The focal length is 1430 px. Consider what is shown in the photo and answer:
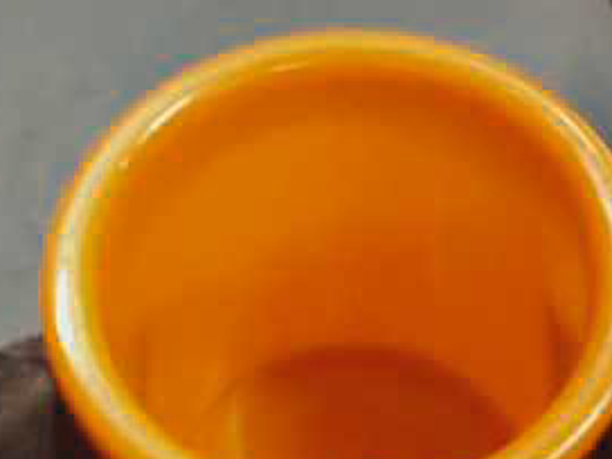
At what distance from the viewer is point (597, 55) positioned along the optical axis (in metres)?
0.28

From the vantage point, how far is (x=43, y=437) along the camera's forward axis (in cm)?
12.6

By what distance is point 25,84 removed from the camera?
27.2 cm

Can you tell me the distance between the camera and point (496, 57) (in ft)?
0.91

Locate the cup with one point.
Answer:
(345,331)

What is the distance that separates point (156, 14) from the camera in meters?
0.28

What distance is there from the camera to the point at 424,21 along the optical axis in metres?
0.28

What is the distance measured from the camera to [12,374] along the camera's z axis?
128mm

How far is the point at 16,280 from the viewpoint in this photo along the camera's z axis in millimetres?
245
